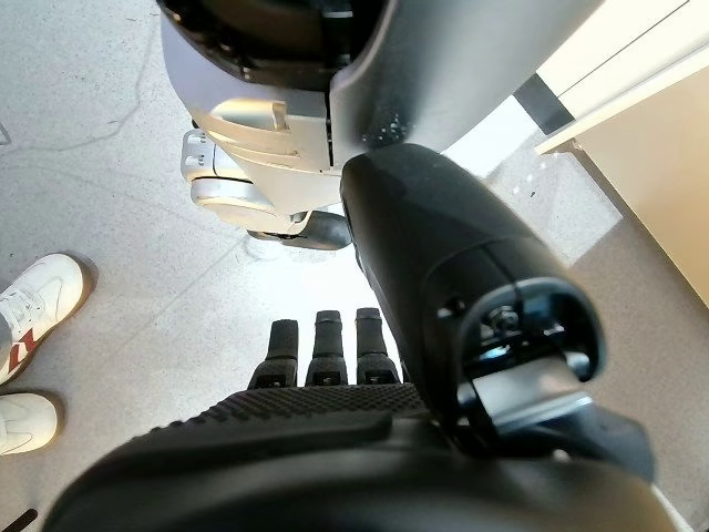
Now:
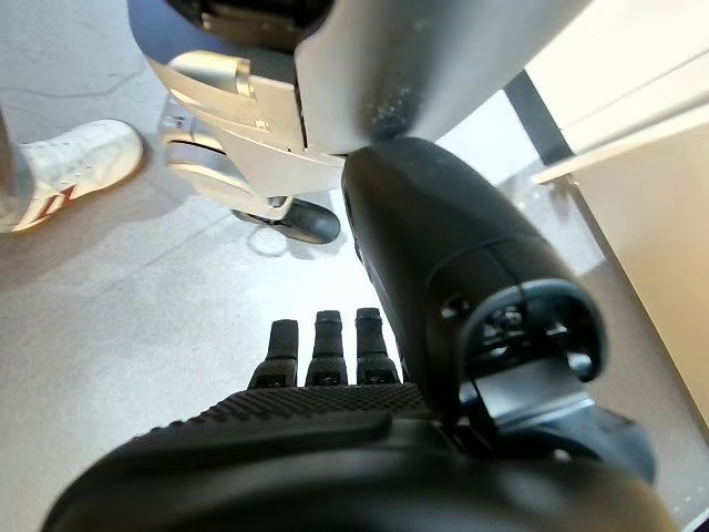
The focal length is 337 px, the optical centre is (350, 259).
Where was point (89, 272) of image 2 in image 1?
[124, 313]
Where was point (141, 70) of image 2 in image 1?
[136, 111]
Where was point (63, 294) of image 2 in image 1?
[104, 338]
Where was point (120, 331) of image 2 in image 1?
[163, 365]
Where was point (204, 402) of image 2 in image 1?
hidden
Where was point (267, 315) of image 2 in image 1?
hidden
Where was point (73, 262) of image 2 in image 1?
[108, 306]
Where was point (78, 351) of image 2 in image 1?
[126, 390]
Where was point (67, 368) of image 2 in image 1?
[119, 408]
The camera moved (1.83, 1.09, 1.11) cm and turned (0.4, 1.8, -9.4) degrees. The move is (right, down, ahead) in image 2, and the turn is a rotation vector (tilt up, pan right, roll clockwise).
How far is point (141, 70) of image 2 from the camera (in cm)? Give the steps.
In image 1: (136, 111)
Lens distortion: small
With the camera's turn undone = (136, 111) rotated by (-0.4, -1.8, 9.4) degrees = (149, 77)
Parallax in x = 149 - 141 = 8 px, too small to triangulate
Estimated depth ≈ 71.9 cm
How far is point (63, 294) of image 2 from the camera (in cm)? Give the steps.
In image 1: (104, 338)
Lens distortion: small
With the camera's turn undone = (104, 338) rotated by (-0.4, -1.8, 9.4) degrees = (77, 299)
Parallax in x = 77 - 63 = 14 px
Pixels from centre = 77 - 350 = -273 px
Depth = (focal length × move right - pixels from centre × move ahead) / parallax = (337 × 1.83 - (-273) × 1.11) / 14 = (616.71 - (-303.03)) / 14 = 919.74 / 14 = 65.7 cm
